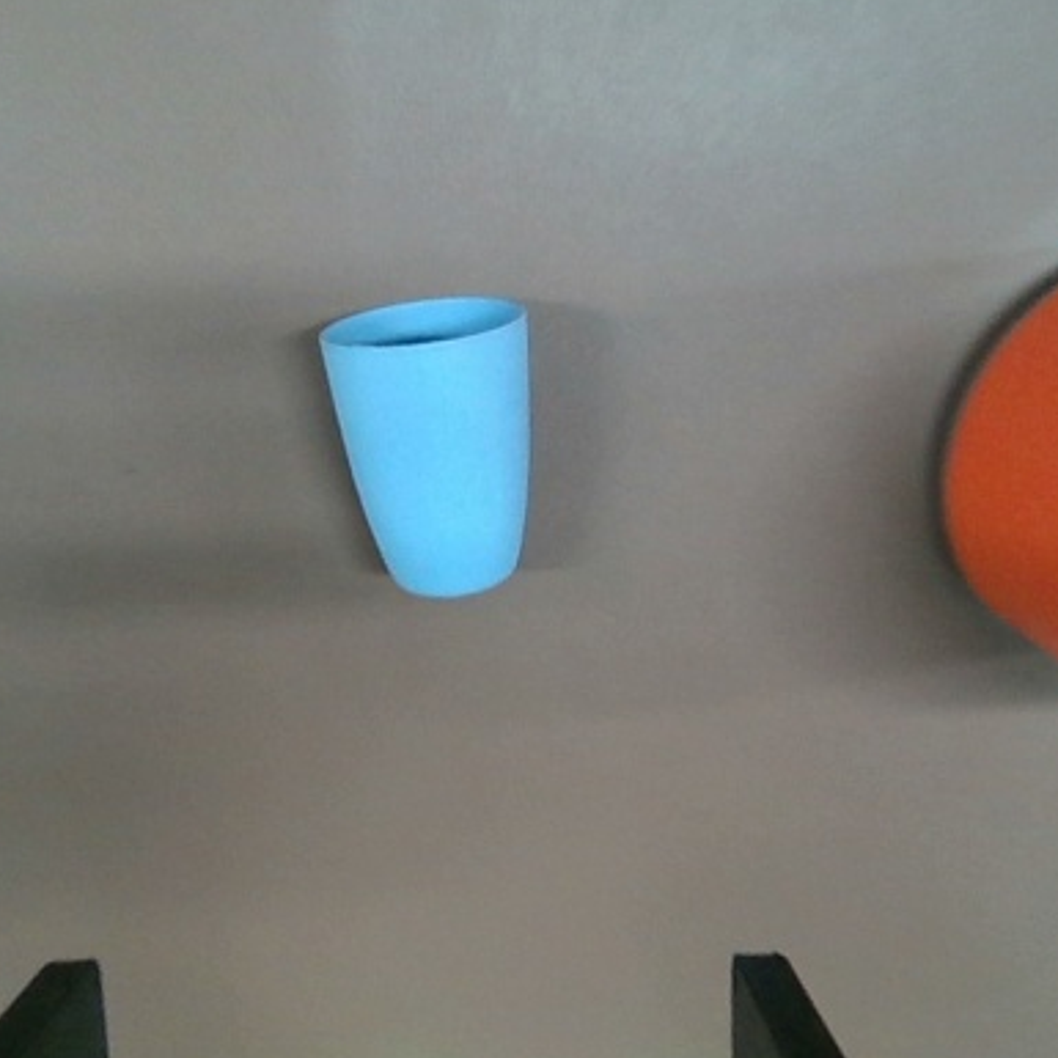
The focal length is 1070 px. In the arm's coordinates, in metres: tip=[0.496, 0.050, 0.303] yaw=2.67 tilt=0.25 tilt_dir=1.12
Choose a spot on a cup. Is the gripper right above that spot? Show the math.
Cup: pixel (432, 443)
Where the gripper would land: (449, 502)
Offset right in the image ≈ -0.005 m
Offset up in the image ≈ 0.023 m
Image right, in the arm's axes = (cos(yaw), sin(yaw)) = (cos(2.67), sin(2.67)) = (-0.891, 0.454)
Image up, in the arm's axes = (-sin(yaw), cos(yaw)) = (-0.454, -0.891)
Move = offset right × image right + offset up × image up = -0.005 × (-0.891, 0.454) + 0.023 × (-0.454, -0.891) = (-0.006, -0.023) m
Target = tip + move = (0.496, 0.050) + (-0.006, -0.023) = (0.490, 0.027) m
Length of the move = √((-0.006)² + (-0.023)²) = 0.024 m
Lined up (within 0.02 m)? 0.024 ≥ 0.02, so no
